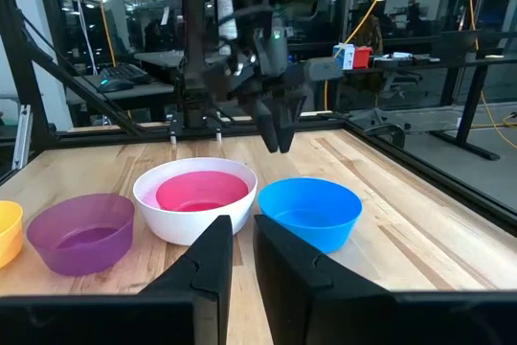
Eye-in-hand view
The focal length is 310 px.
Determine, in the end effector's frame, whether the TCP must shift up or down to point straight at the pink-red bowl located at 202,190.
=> Down
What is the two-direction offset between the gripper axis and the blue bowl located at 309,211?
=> Right by 11.5 cm / down by 13.7 cm
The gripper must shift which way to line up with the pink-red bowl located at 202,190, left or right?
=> Left
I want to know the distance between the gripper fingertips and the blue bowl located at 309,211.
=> 32.9 cm
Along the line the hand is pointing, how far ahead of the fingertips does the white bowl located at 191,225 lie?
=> 19.5 cm
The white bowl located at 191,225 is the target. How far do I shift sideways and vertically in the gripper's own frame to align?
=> Left by 3.7 cm / down by 11.2 cm
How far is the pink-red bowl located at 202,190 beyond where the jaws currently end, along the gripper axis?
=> 32.6 cm
